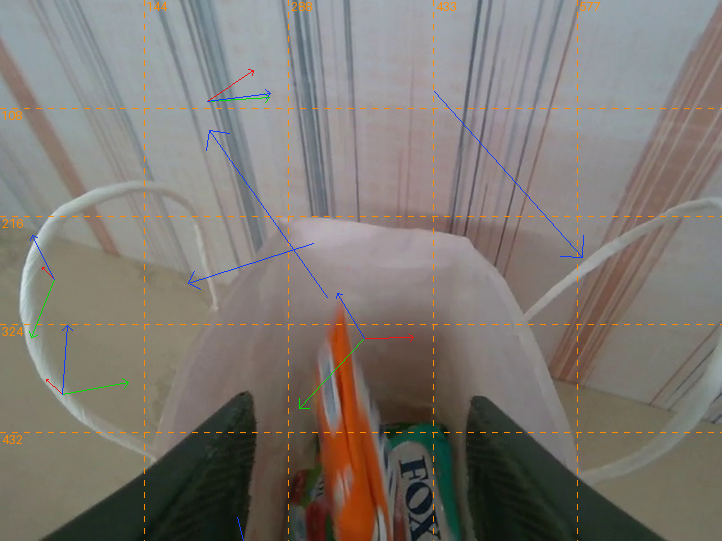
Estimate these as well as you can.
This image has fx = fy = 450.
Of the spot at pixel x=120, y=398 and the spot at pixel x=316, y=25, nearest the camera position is the spot at pixel x=316, y=25.
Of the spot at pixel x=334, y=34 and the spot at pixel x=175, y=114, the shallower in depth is the spot at pixel x=334, y=34.
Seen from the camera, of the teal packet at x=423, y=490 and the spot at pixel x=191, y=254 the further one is the spot at pixel x=191, y=254.
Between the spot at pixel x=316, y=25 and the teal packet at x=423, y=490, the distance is 34 cm.
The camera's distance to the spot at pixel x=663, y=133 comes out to 28 cm.
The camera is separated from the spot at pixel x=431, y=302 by 28 cm.
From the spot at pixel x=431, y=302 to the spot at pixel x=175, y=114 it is 31 cm.
